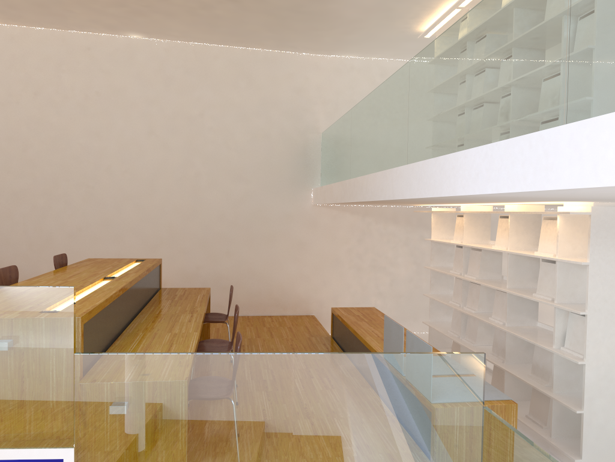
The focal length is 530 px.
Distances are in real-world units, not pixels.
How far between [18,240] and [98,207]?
1.07 meters

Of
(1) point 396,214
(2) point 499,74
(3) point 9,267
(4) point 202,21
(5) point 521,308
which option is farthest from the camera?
(1) point 396,214

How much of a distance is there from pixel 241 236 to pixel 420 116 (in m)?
4.18

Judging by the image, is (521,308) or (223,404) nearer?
(223,404)

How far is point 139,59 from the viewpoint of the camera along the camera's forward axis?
7014 millimetres

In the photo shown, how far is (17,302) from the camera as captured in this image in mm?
2496

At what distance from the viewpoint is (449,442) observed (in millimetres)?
2661

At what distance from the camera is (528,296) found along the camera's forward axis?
162 inches

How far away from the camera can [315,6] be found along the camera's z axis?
5.67 metres

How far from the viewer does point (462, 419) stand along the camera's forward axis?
2662 millimetres

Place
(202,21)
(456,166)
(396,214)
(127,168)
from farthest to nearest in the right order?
(396,214) → (127,168) → (202,21) → (456,166)

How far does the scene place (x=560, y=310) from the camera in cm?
385

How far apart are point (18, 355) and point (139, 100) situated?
5.15 metres

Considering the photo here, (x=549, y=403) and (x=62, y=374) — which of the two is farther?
(x=549, y=403)

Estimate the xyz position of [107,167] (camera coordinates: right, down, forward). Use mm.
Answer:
(-2636, -834, 7009)

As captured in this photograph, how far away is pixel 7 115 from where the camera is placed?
268 inches

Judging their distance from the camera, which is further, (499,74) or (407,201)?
(407,201)

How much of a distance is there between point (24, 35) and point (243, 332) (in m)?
4.70

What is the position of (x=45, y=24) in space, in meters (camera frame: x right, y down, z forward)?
(-3.30, -2.59, 6.71)

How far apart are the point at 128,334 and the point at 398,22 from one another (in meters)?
4.52

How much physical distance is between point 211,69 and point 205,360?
17.8 feet

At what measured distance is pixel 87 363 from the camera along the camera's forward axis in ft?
8.29

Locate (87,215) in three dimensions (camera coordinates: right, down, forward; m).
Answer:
(-2.88, -0.20, 7.00)
